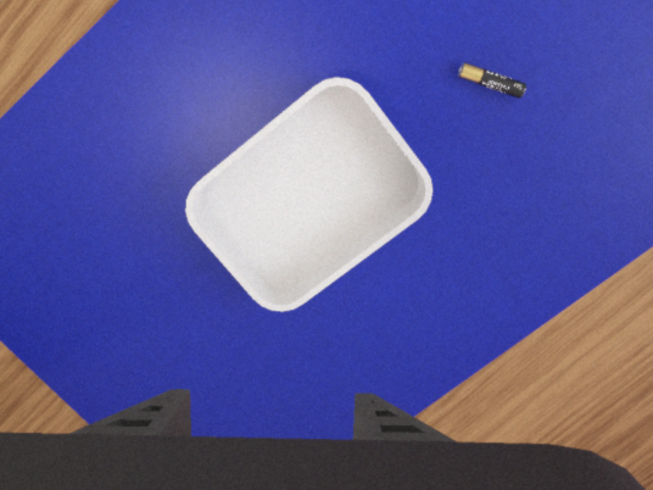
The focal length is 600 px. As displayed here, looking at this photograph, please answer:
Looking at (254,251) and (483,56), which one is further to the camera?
(254,251)

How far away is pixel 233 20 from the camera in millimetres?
390

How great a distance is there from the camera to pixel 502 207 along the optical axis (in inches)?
16.80

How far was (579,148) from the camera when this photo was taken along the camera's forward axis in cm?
41.5

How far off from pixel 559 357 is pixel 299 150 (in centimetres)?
25.4

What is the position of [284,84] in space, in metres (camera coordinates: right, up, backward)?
(-0.029, 0.109, -0.402)

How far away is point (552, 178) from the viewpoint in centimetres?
42.1

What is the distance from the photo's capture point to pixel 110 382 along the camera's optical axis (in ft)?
1.529

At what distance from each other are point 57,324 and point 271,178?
202 mm

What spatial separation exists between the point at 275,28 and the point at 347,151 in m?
0.095

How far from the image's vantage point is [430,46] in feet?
1.296

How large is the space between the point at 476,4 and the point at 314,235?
18.9 centimetres

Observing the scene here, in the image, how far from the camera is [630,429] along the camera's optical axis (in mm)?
481

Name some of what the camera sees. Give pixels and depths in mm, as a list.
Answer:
- battery (491, 79): 391 mm
- tray (310, 195): 421 mm

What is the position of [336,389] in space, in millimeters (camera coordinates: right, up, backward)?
(8, -113, -468)

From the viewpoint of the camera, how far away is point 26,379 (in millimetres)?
468
